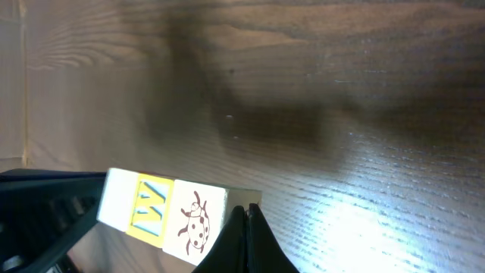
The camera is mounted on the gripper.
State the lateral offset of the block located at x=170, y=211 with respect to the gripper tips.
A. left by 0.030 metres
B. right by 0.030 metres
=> A
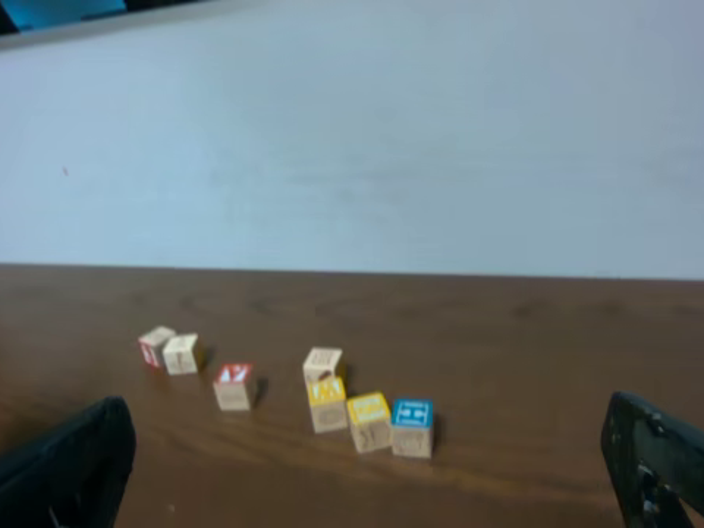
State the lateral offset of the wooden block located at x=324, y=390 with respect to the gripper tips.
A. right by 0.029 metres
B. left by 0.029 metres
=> B
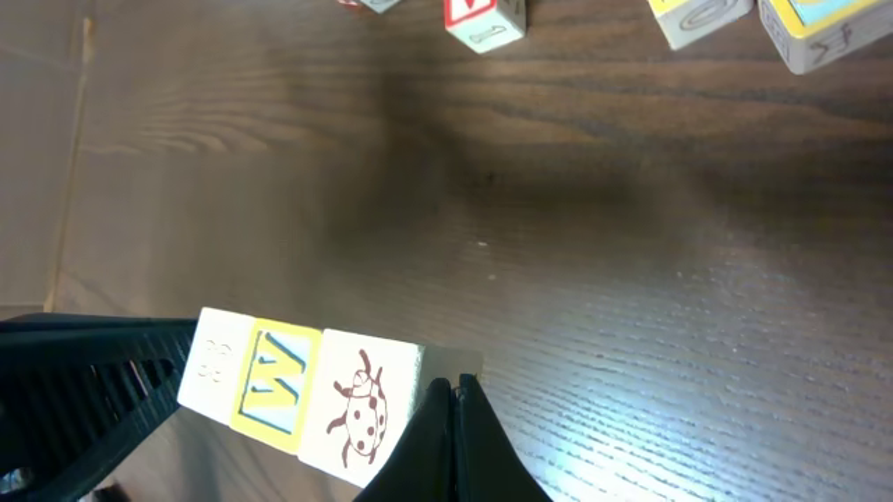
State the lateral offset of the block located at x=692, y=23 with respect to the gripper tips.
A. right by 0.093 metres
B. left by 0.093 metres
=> A
